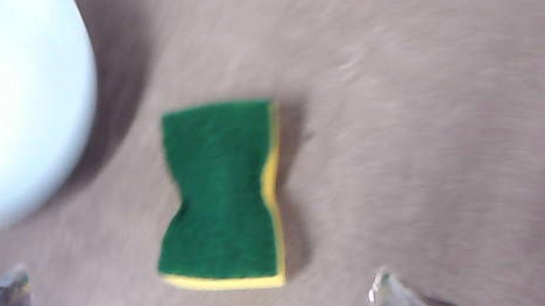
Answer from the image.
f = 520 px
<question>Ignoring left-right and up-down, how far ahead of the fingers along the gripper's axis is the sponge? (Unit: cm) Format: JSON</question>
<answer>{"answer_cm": 14}</answer>
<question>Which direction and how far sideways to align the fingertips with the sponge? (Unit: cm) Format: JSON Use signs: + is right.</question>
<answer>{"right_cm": 1}</answer>
